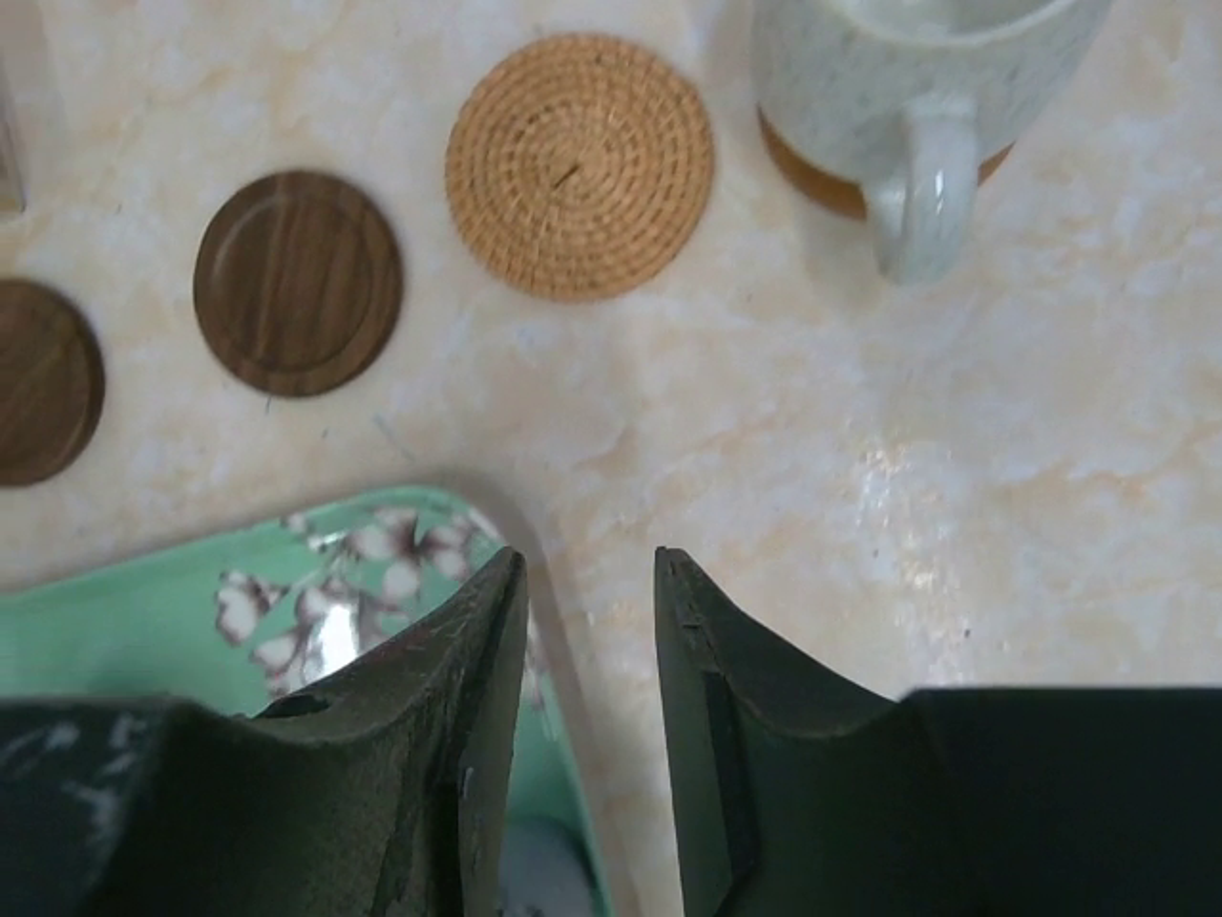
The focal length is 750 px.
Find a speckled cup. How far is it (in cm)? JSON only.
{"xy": [892, 94], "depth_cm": 18.3}
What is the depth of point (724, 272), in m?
0.271
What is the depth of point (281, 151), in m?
0.300
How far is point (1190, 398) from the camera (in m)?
0.245
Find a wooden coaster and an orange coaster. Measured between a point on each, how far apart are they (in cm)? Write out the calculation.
Wooden coaster: pixel (579, 157), depth: about 27.4 cm
Orange coaster: pixel (842, 201), depth: about 26.1 cm
Offset across the image: about 9.5 cm
Depth offset = 27.4 - 26.1 = 1.3 cm
Distance = sqrt(offset across the image^2 + depth offset^2) = sqrt(9.5^2 + 1.3^2) = 9.6 cm
